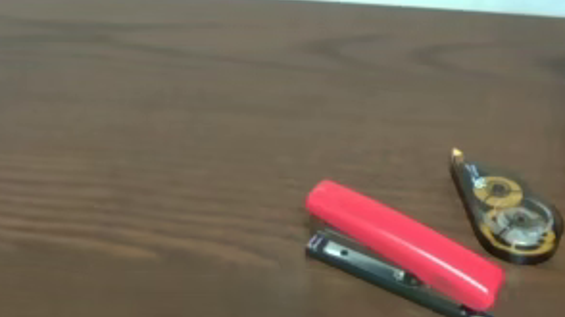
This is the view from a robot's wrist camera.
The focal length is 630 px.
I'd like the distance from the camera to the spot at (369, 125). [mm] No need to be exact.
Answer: 432
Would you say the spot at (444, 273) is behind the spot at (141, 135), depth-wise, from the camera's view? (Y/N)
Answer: N
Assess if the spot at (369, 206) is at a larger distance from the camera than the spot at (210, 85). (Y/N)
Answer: N
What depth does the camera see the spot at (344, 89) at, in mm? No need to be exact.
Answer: 471
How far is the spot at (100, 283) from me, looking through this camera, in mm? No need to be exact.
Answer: 318
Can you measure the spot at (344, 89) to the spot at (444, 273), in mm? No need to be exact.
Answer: 219
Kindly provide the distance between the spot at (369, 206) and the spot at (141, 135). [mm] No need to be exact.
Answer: 184
